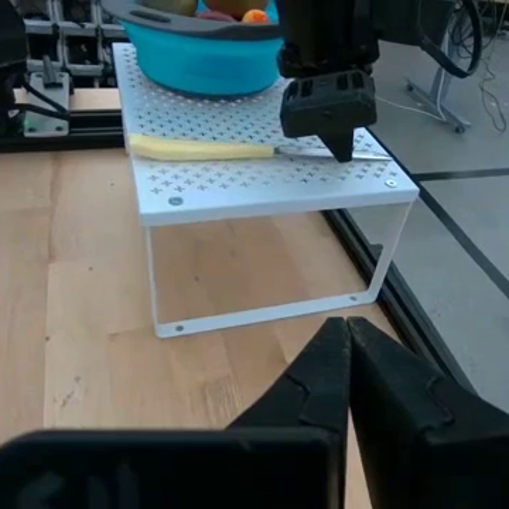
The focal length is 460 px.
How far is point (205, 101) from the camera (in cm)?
43.1
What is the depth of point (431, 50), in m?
0.309
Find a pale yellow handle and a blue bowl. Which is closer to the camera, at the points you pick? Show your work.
Pale yellow handle: pixel (163, 149), depth ≈ 33.8 cm
Blue bowl: pixel (207, 57), depth ≈ 37.8 cm
Depths: 33.8 < 37.8
Closer to the camera: pale yellow handle
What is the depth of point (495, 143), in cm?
286.8
